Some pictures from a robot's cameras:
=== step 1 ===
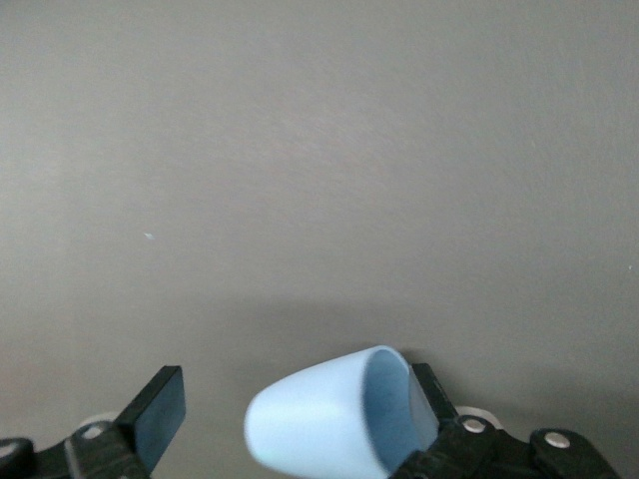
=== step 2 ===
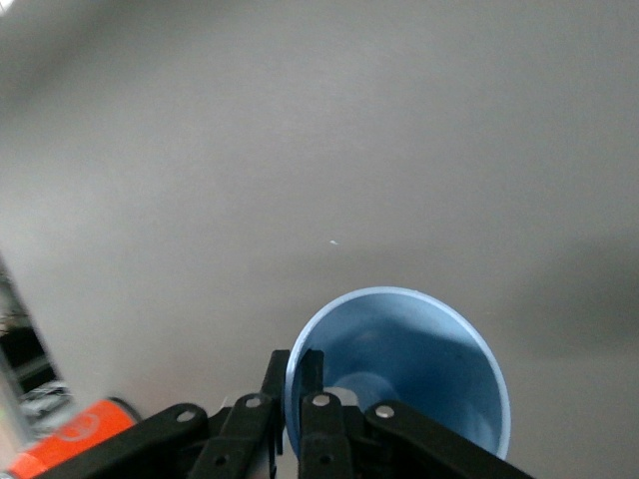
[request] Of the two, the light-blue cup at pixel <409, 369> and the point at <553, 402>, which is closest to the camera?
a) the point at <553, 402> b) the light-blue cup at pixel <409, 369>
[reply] b
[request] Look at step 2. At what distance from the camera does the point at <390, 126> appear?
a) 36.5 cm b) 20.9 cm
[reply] a
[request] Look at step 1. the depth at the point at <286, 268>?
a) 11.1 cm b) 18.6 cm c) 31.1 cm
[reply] c
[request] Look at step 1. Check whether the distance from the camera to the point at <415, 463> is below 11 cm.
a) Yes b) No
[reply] a
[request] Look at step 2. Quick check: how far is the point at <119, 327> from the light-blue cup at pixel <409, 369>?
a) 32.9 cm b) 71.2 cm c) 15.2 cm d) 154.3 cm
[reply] b
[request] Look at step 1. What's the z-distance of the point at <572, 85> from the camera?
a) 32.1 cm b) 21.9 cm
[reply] b
